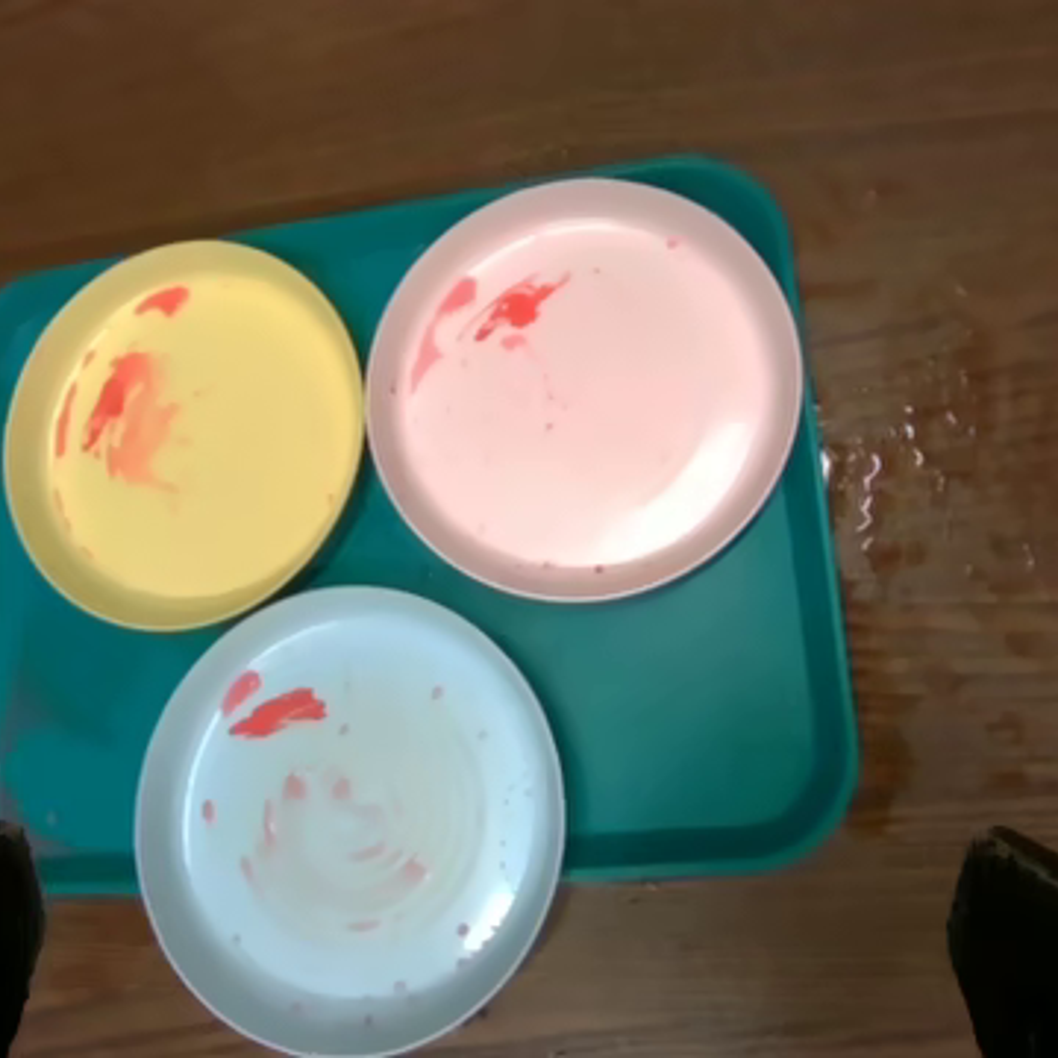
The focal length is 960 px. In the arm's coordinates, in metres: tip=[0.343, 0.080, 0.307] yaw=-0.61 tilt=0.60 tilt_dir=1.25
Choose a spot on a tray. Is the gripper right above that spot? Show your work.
Tray: at (721, 739)
Going straight down, the gripper lands at: (641, 717)
Gap right in the picture ≈ 0.032 m
Gap up in the picture ≈ -0.008 m
Picture right, in the arm's axes = (cos(yaw), sin(yaw)) = (cos(-0.61), sin(-0.61)) = (0.820, -0.573)
Picture up, in the arm's axes = (-sin(yaw), cos(yaw)) = (0.573, 0.820)
Move = gap right × picture right + gap up × picture up = 0.032 × (0.820, -0.573) + (-0.008) × (0.573, 0.820) = (0.022, -0.025) m
New position = tip + move = (0.343, 0.080) + (0.022, -0.025) = (0.365, 0.055) m
Length of the move = √(0.022² + (-0.025)²) = 0.033 m
Lined up (within 0.02 m)? 0.033 ≥ 0.02, so no
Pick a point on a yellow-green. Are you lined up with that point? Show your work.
Yellow-green: at (183, 430)
Going straight down, the gripper lands at: (641, 717)
Gap right in the picture ≈ -0.215 m
Gap up in the picture ≈ 0.134 m
Picture right, in the arm's axes = (cos(yaw), sin(yaw)) = (cos(-0.61), sin(-0.61)) = (0.820, -0.573)
Picture up, in the arm's axes = (-sin(yaw), cos(yaw)) = (0.573, 0.820)
Move = gap right × picture right + gap up × picture up = -0.215 × (0.820, -0.573) + 0.134 × (0.573, 0.820) = (-0.100, 0.233) m
New position = tip + move = (0.343, 0.080) + (-0.100, 0.233) = (0.243, 0.313) m
Length of the move = √((-0.100)² + 0.233²) = 0.254 m
Lined up (within 0.02 m)? 0.254 ≥ 0.02, so no
